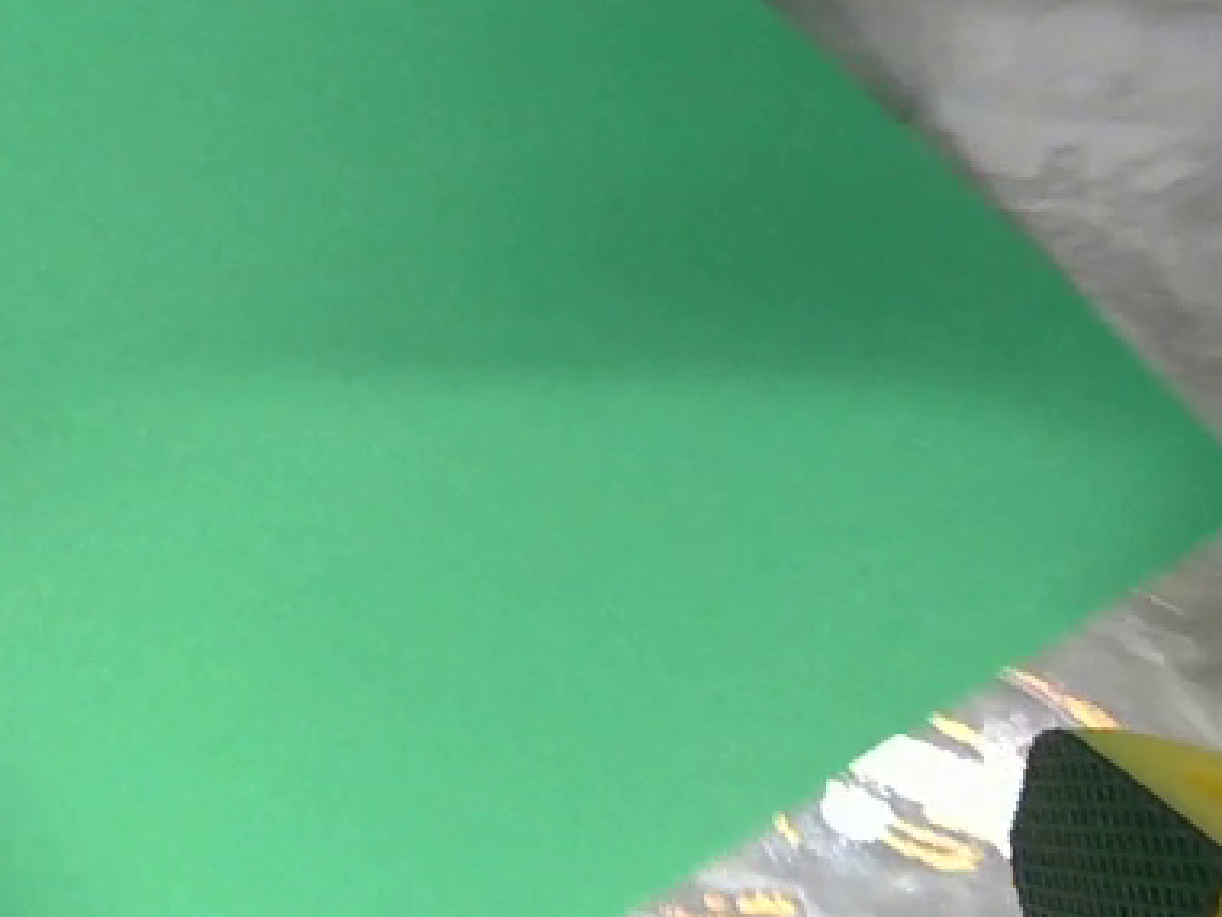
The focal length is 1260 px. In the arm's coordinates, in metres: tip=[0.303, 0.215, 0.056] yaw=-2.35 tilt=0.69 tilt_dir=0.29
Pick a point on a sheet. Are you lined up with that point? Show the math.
Sheet: pixel (246, 291)
Going straight down, the gripper lands at: (705, 642)
Error right in the picture ≈ -0.037 m
Error up in the picture ≈ 0.036 m
Picture right, in the arm's axes = (cos(yaw), sin(yaw)) = (cos(-2.35), sin(-2.35)) = (-0.703, -0.711)
Picture up, in the arm's axes = (-sin(yaw), cos(yaw)) = (0.711, -0.703)
Move = error right * picture right + error up * picture up = -0.037 * (-0.703, -0.711) + 0.036 * (0.711, -0.703) = (0.052, 0.001) m
Goal = tip + move = (0.303, 0.215) + (0.052, 0.001) = (0.355, 0.216) m
Length of the move = sqrt(0.052^2 + 0.001^2) = 0.052 m
Lined up (within 0.02 m)? 0.052 >= 0.02, so no
